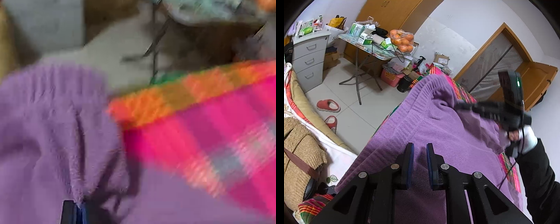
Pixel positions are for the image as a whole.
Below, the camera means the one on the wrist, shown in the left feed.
1. Checking: how far is the striped cloth located at 267,133 from my camera right now in cm?
21.4 centimeters.
2. Between the purple garment located at 8,165 and the spot at 2,18, which is nearer the lens?
The purple garment located at 8,165.
3. I want to know how far the purple garment located at 8,165 is from the striped cloth located at 267,133. [cm]
21.6 centimeters.
4. Which is closer to the camera if you compare the spot at 182,163 and the spot at 96,4?
The spot at 182,163.
5. At what distance from the camera does the spot at 130,2 appear in cm?
155.0 centimeters.
6. What's the range from the camera to the spot at 186,5 in cm?
65.5 centimeters.
7. Compute the depth of the spot at 117,44 in camera coordinates. [cm]
143.2 centimeters.
